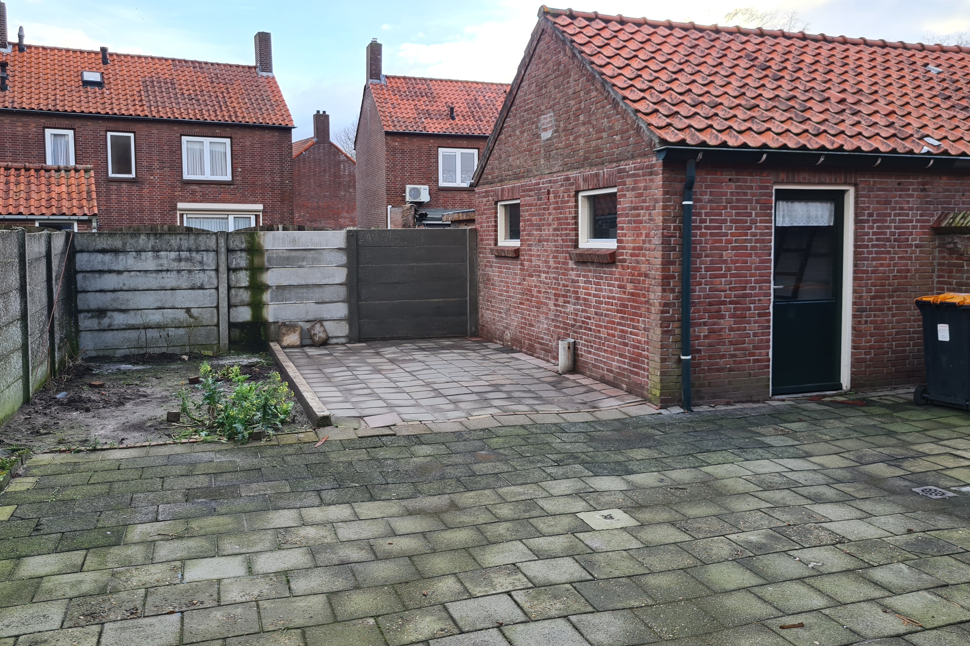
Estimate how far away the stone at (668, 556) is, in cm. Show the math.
Endpoints: (632, 553), (696, 563)
Real size ≈ 33.6 cm
Size in pixels = √((696 - 632)² + (563 - 553)²) = 65 px
Focal length ≈ 840 px
Distance = focal length · real size / size in pixels = 840 · 33.6 / 65 = 434.2 cm
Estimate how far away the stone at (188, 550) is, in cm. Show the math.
Endpoints: (153, 553), (216, 546)
Real size ≈ 32.8 cm
Size in pixels = √((216 - 153)² + (553 - 546)²) = 63 px
Distance = focal length · real size / size in pixels = 840 · 32.8 / 63 = 437.3 cm
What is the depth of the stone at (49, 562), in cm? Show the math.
Endpoints: (16, 569), (83, 560)
Real size ≈ 34.5 cm
Size in pixels = √((83 - 16)² + (569 - 560)²) = 68 px
Distance = focal length · real size / size in pixels = 840 · 34.5 / 68 = 426.2 cm
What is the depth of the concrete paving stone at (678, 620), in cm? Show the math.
Endpoints: (635, 612), (721, 626)
Real size ≈ 38.9 cm
Size in pixels = √((721 - 635)² + (626 - 612)²) = 87 px
Distance = focal length · real size / size in pixels = 840 · 38.9 / 87 = 375.6 cm
